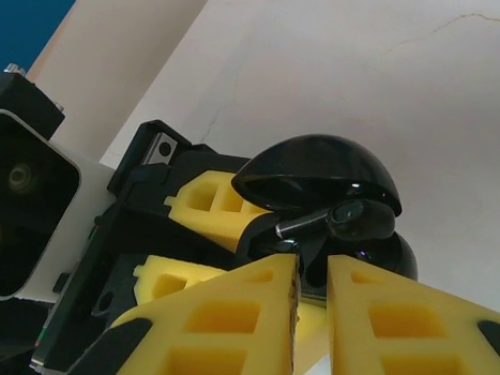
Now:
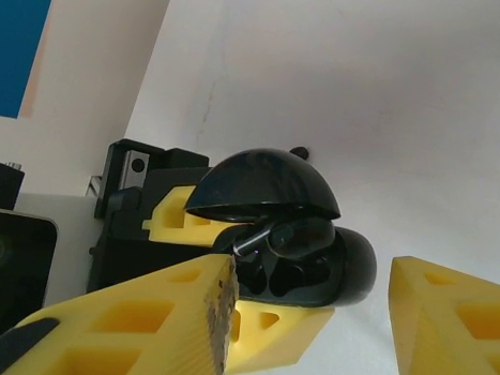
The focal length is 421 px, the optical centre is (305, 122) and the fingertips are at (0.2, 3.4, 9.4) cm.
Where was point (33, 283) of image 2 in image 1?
[34, 236]
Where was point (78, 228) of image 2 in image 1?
[90, 193]
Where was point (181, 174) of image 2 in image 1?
[217, 159]
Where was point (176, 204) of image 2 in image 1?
[204, 187]
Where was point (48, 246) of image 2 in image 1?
[64, 198]
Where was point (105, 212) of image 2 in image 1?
[123, 183]
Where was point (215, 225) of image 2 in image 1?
[246, 213]
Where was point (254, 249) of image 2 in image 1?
[295, 235]
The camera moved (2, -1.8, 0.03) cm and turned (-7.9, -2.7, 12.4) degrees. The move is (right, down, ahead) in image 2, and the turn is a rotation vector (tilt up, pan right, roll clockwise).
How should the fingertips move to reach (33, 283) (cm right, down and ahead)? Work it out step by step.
Match in image 1: (34, 236)
Lens distortion: small
Without the rotation = (34, 236) rotated by (7.9, 2.7, -12.4) degrees = (92, 223)
Disparity in y = 223 - 283 = -60 px
Pixels from centre = 223 - 122 = 101 px
Depth = (focal length * move down - pixels from centre * move ahead) / disparity = (421 * (-1.8) - 101 * 0.03) / (-60) = (-757.8 - 3.03) / (-60) = -760.83 / (-60) = 12.7 cm
Right of the camera = (x - centre x) * depth / focal length = (33 - 305) * 12.7 / 421 = -8.2 cm
Down from the camera = (y - centre y) * depth / focal length = (283 - 122) * 12.7 / 421 = 4.9 cm
From the fingertips = (right, down, depth) - fingertips = (-8.2, 4.9, 12.7) - (0.2, 3.4, 9.4) = (-8.4, 1.5, 3.3) cm
Between the fingers? no
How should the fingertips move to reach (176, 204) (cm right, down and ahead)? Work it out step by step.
Match in image 1: (204, 187)
Lens distortion: small
Without the rotation = (204, 187) rotated by (7.9, 2.7, -12.4) degrees = (236, 146)
Disparity in x = 236 - 176 = 60 px
Pixels from centre = 236 - 305 = -69 px
Depth = (focal length * move right - pixels from centre * move ahead) / disparity = (421 * 2 - (-69) * 0.03) / 60 = (842 - (-2.07)) / 60 = 844.07 / 60 = 14.1 cm
Right of the camera = (x - centre x) * depth / focal length = (176 - 305) * 14.1 / 421 = -4.3 cm
Down from the camera = (y - centre y) * depth / focal length = (204 - 122) * 14.1 / 421 = 2.7 cm
From the fingertips = (right, down, depth) - fingertips = (-4.3, 2.7, 14.1) - (0.2, 3.4, 9.4) = (-4.5, -0.7, 4.7) cm
Between the fingers? no
